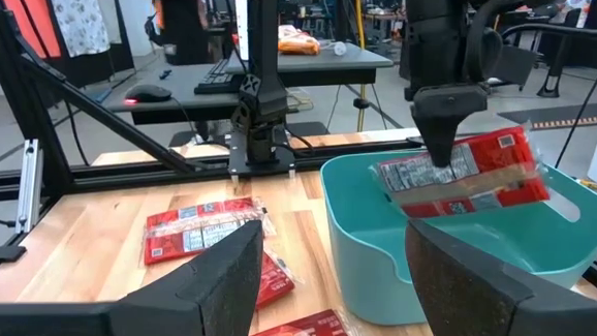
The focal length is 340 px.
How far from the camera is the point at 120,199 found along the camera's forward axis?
1.934ft

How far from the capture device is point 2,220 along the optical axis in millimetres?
519

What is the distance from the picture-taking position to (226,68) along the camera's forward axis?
3.645 ft

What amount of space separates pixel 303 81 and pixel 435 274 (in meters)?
0.896

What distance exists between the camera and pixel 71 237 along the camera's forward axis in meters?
0.494

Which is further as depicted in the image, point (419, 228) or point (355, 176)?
point (355, 176)

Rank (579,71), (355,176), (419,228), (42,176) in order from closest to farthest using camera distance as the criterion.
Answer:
(419,228), (355,176), (42,176), (579,71)

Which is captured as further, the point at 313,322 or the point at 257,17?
the point at 257,17

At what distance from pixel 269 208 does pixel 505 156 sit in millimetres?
349

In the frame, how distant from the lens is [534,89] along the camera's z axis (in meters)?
4.032

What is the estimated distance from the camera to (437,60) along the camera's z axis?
306 mm

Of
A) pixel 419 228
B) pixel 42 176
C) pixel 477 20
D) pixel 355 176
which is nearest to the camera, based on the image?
pixel 419 228

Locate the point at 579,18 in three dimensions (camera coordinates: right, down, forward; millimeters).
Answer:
(3613, -1922, 4192)

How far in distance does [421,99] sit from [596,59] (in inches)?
224.54

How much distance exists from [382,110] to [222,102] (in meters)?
2.751

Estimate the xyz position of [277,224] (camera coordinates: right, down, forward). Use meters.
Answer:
(-0.032, 0.086, 0.508)

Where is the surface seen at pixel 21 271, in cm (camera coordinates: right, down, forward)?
(-35.7, 13.3, 43.1)

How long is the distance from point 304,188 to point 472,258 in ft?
1.725

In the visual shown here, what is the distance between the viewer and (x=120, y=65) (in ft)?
16.018

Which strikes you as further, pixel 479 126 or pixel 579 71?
pixel 579 71

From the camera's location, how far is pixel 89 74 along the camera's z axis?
4.264 m

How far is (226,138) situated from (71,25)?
459.9 cm

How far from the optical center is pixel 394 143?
73.8 cm
